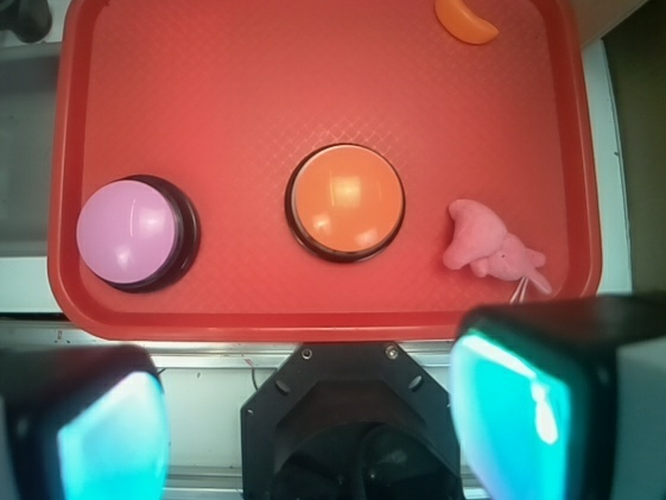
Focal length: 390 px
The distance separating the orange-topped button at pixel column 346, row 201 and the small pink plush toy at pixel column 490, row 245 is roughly 11.2 cm.
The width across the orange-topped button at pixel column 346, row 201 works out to 7.7 cm.
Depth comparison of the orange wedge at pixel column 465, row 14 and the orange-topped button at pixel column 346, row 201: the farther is the orange wedge.
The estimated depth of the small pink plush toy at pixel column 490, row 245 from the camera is 28.1 cm.
